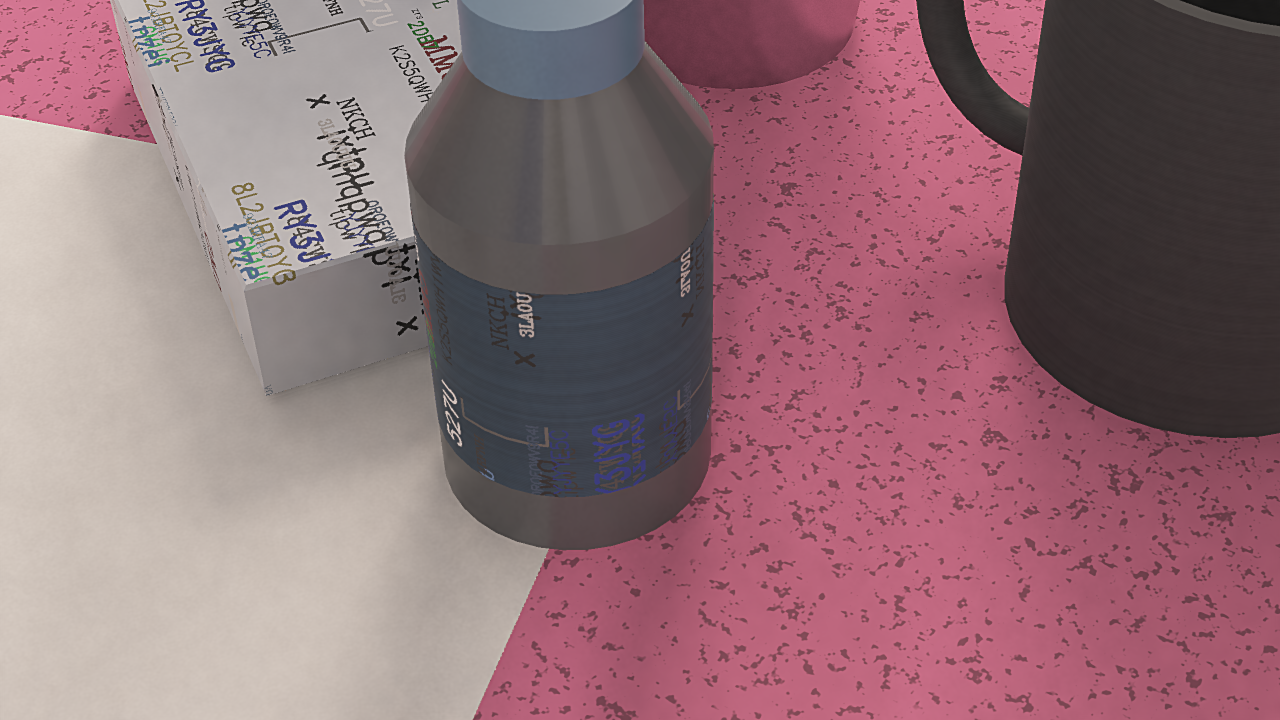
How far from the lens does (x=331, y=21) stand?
0.444m

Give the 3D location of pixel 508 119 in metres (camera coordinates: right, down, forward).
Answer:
(-0.021, -0.038, 0.314)

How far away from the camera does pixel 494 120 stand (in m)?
0.315

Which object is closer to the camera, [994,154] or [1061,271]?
[1061,271]

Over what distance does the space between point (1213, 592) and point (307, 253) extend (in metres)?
0.184

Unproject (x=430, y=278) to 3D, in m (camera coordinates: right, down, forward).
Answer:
(-0.036, -0.014, 0.339)

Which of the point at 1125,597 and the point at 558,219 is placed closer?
the point at 558,219

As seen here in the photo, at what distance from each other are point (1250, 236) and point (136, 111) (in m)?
0.262

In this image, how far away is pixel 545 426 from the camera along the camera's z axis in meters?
0.347

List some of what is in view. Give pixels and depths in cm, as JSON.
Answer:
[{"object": "box", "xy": [297, 163], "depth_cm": 40.7}]

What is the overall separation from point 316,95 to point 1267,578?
0.218 metres

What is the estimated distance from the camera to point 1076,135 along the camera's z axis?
363 millimetres

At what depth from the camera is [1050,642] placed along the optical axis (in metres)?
0.352

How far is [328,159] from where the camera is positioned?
0.408 m

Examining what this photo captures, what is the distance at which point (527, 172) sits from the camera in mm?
315

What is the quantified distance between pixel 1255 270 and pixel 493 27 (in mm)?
149

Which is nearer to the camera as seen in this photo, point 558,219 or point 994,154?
point 558,219

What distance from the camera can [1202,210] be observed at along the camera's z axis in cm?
35.1
